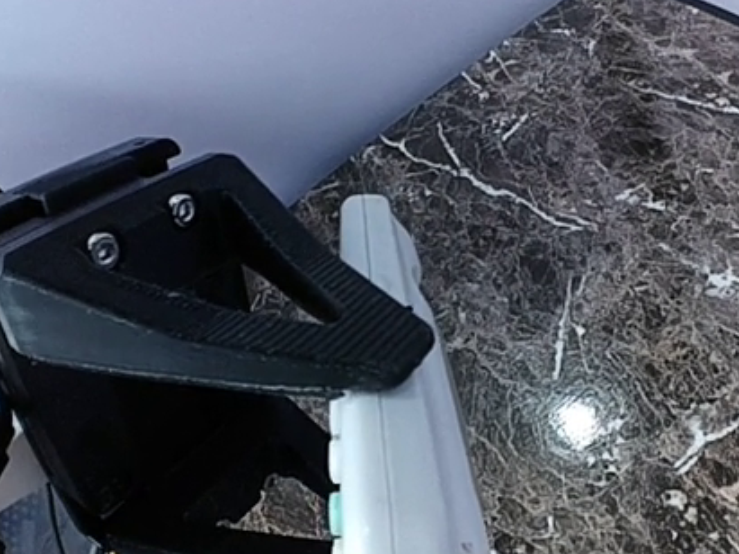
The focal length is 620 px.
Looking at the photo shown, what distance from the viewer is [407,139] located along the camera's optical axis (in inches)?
25.61

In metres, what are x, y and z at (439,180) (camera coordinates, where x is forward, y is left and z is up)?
(0.590, -0.068, 0.093)

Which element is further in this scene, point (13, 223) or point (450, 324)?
point (450, 324)

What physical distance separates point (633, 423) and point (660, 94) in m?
0.318

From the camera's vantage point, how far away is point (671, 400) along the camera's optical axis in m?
0.367

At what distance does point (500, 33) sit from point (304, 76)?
0.259 metres

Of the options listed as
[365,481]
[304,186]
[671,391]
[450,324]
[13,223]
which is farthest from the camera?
[304,186]

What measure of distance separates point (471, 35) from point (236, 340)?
699 millimetres

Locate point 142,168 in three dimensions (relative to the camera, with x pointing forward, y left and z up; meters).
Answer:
(0.145, 0.056, 0.027)

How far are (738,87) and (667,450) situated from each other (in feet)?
1.120

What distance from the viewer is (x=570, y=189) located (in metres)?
0.505

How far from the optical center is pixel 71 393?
0.422ft

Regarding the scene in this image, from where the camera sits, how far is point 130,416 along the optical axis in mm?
144

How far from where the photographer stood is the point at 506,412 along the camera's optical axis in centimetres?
42.5

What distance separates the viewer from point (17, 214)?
4.77 inches

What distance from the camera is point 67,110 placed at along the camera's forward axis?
0.565 metres

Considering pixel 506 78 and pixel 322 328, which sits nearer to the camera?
pixel 322 328

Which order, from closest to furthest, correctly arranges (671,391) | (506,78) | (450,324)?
(671,391) → (450,324) → (506,78)

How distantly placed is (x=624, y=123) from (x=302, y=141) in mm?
359

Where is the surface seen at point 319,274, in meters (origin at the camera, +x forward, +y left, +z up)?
(0.113, 0.009, 0.001)

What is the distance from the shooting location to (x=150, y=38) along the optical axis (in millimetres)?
563

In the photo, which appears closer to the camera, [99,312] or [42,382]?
[99,312]

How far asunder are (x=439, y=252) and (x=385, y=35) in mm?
287
